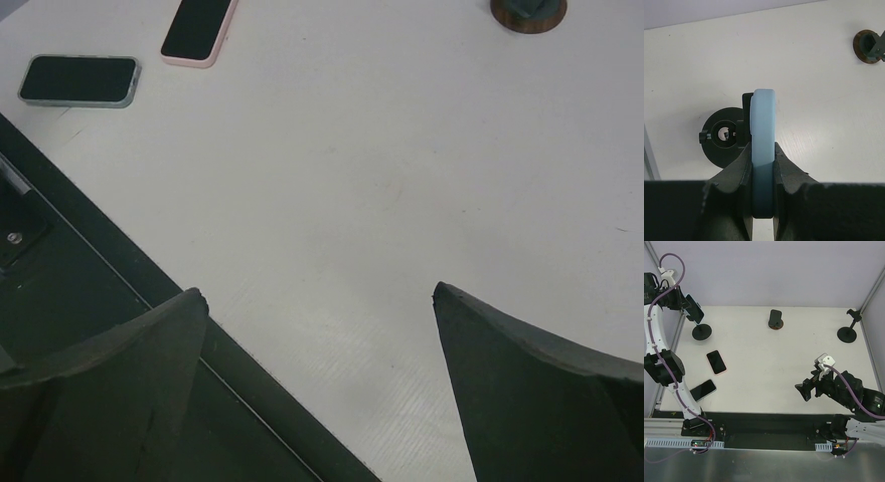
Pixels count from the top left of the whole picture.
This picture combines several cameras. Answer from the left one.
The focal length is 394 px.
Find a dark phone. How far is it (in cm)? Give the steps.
Location: (79, 81)
Endpoints: (22, 80), (137, 82)
Apparent size = √((137 - 22)² + (82 - 80)²) = 115 px
Actual size ≈ 15.2 cm
Depth = focal length × actual size / apparent size = 394 × 15.2 / 115 = 52.1 cm
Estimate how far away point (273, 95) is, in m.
0.486
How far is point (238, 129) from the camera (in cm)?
47.4
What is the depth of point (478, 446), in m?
0.108
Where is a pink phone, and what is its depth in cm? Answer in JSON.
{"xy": [199, 28], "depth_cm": 51.7}
